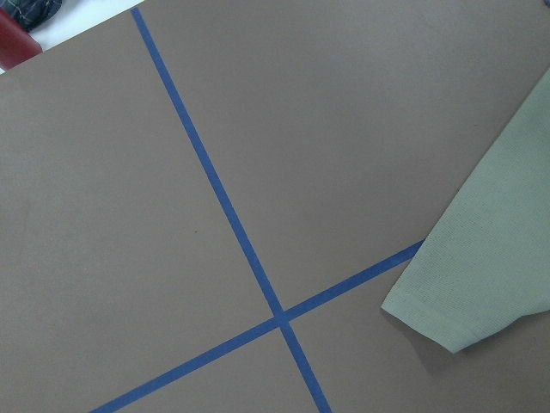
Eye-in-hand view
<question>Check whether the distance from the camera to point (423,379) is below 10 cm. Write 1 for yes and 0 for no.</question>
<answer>0</answer>
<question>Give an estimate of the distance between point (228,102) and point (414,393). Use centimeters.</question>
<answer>About 33.4 cm</answer>
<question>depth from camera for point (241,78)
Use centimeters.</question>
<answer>About 43.7 cm</answer>
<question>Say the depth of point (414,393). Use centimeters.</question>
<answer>About 34.3 cm</answer>
